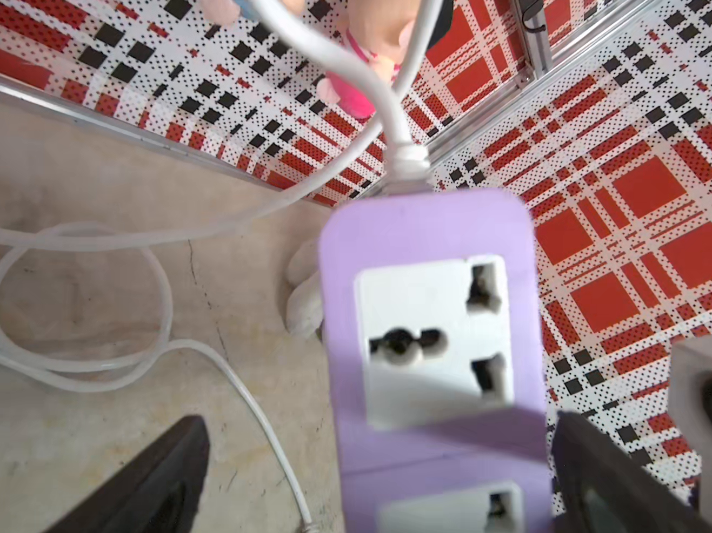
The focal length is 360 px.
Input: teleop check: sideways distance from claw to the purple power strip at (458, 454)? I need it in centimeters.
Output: Right by 1.7 centimeters
